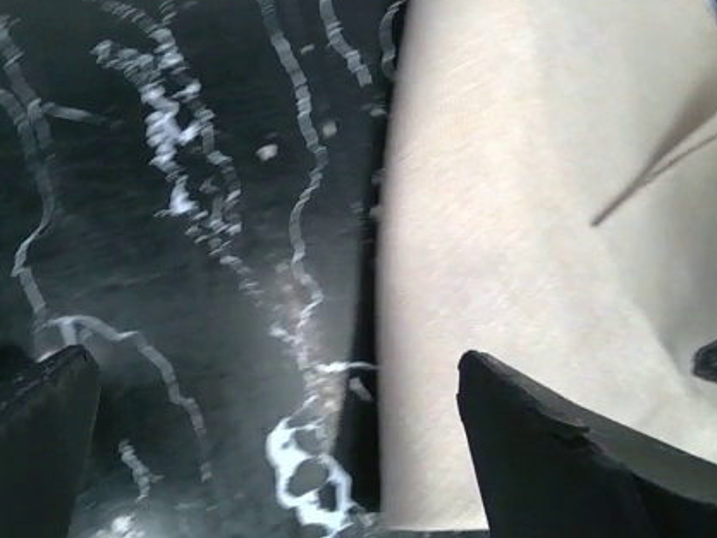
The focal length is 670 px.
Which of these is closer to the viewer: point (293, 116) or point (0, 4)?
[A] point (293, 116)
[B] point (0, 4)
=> B
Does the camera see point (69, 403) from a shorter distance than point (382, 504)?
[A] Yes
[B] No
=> A
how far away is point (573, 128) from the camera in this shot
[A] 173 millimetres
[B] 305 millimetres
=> B
